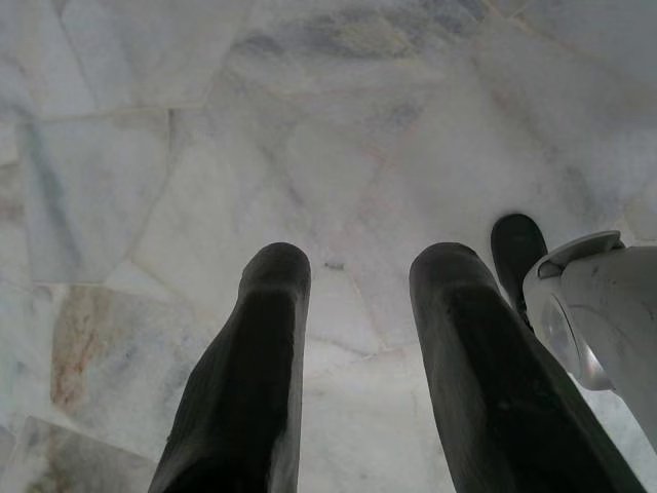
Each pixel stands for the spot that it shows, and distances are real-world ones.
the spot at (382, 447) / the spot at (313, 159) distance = 462 mm
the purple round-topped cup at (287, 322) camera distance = Not visible
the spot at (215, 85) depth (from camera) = 670 mm
